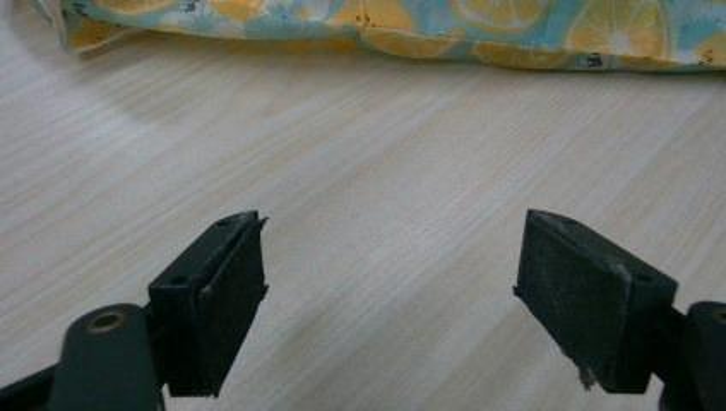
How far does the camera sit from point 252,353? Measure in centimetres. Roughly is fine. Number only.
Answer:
14
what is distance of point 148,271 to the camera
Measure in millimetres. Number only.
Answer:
161
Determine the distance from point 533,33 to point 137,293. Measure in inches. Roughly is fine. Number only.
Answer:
10
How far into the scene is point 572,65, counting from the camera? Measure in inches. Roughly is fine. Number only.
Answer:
9
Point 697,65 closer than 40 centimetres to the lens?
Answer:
yes
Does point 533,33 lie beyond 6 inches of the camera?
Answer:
yes
